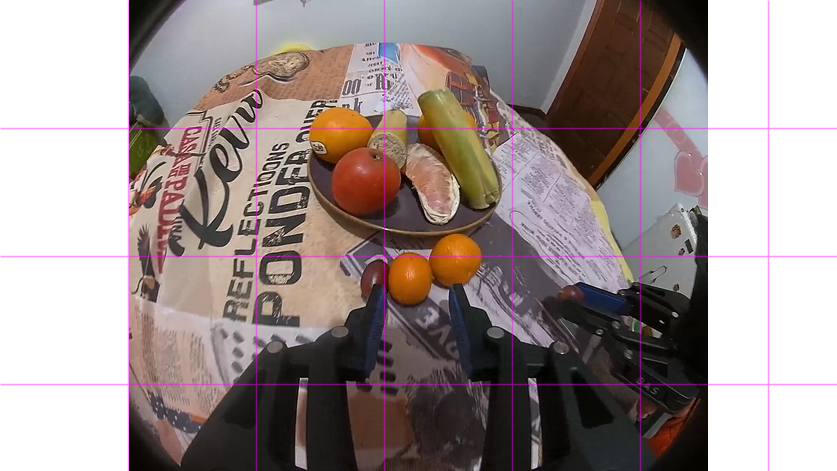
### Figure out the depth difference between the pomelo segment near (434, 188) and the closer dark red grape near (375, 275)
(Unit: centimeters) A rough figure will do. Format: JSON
{"value_cm": 4}

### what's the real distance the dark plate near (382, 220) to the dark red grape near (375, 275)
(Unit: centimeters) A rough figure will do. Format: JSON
{"value_cm": 4}

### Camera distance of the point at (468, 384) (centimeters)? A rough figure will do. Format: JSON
{"value_cm": 12}

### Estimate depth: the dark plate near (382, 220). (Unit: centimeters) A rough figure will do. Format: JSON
{"value_cm": 16}

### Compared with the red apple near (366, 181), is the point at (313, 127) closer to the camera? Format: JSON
{"value": false}

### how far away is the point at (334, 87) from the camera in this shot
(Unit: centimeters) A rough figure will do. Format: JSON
{"value_cm": 31}

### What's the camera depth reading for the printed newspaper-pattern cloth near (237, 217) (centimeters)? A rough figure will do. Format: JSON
{"value_cm": 16}

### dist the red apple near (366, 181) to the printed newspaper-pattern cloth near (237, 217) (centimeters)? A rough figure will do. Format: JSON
{"value_cm": 14}

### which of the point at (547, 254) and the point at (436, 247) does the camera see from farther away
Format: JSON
{"value": "point at (547, 254)"}

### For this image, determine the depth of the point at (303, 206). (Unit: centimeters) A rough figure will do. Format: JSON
{"value_cm": 17}

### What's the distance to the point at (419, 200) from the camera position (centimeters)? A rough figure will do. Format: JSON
{"value_cm": 20}

